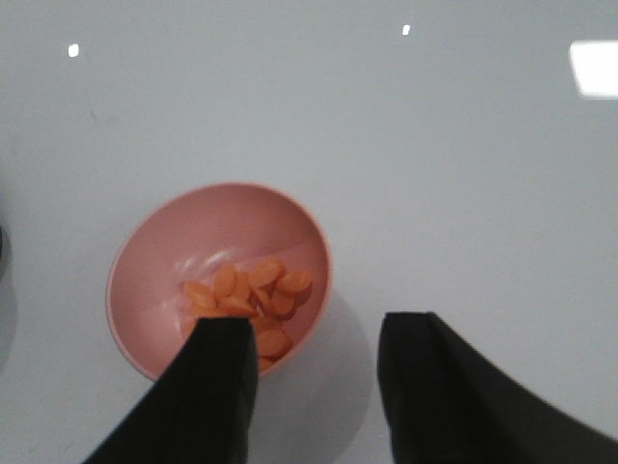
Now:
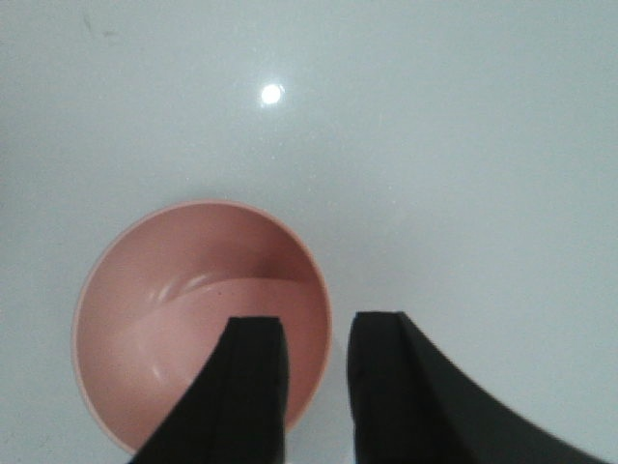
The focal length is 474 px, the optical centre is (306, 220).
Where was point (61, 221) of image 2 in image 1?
[91, 241]
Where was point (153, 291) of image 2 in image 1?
[177, 271]
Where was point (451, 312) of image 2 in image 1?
[438, 257]
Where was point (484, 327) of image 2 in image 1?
[469, 264]
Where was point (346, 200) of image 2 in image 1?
[333, 187]
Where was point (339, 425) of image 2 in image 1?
[357, 366]
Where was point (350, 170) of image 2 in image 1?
[333, 166]
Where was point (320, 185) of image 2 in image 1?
[310, 180]
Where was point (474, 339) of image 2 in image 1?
[463, 275]
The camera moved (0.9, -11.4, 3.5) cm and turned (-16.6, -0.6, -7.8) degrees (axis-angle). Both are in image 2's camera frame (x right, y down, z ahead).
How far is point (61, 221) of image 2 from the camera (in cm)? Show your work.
Match in image 1: (91, 241)
Lens distortion: small
With the camera's turn undone = (91, 241) rotated by (16.6, 0.6, 7.8) degrees = (97, 71)
Parallax in y = 71 - 221 = -150 px
Pixels from centre = 71 - 220 = -149 px
Depth = (focal length × move down - pixels from centre × move ahead) / parallax = (474 × (-11.4) - (-149) × 3.5) / (-150) = (-5403.6 - (-521.5)) / (-150) = -4882.1 / (-150) = 32.5 cm
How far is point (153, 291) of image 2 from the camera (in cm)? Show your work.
Match in image 1: (177, 271)
Lens distortion: small
With the camera's turn undone = (177, 271) rotated by (16.6, 0.6, 7.8) degrees = (184, 115)
Parallax in y = 115 - 291 = -176 px
Pixels from centre = 115 - 220 = -105 px
Depth = (focal length × move down - pixels from centre × move ahead) / parallax = (474 × (-11.4) - (-105) × 3.5) / (-176) = (-5403.6 - (-367.5)) / (-176) = -5036.1 / (-176) = 28.6 cm
